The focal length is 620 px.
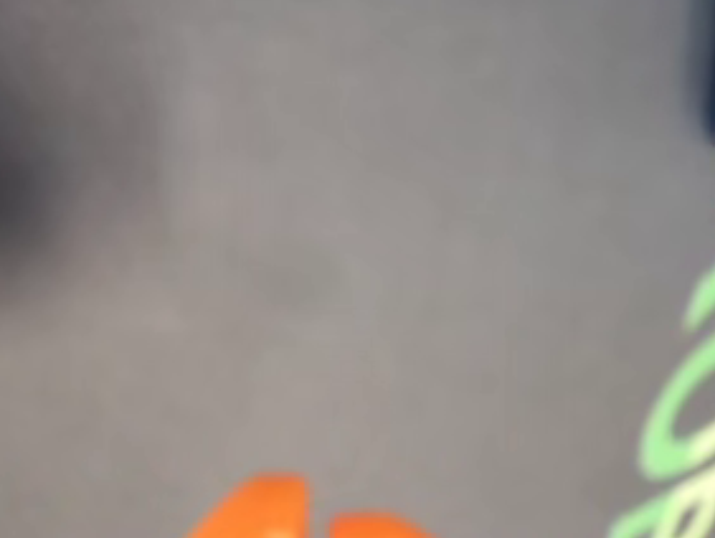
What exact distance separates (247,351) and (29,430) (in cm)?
5.5

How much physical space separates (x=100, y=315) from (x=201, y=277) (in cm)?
2.5

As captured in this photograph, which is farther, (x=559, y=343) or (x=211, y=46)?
(x=559, y=343)

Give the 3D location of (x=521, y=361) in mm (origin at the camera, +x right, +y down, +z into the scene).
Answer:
(55, 32, 223)

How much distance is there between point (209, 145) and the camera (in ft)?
0.430

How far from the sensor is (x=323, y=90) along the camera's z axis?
0.459 feet

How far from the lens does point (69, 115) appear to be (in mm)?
113

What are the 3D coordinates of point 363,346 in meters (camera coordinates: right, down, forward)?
(0.001, 0.022, 0.181)

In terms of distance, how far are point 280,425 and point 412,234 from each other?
2.56 inches

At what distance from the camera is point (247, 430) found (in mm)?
171

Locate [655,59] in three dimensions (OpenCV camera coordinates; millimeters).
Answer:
(86, -62, 192)

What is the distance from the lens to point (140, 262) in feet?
0.444

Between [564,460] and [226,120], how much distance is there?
0.206 meters

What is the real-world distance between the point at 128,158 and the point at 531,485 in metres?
0.211

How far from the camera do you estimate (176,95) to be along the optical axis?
0.402 feet

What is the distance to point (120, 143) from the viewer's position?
12.1 centimetres

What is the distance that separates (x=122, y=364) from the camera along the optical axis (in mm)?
145

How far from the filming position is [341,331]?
174 mm

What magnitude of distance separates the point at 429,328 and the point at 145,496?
0.093 metres
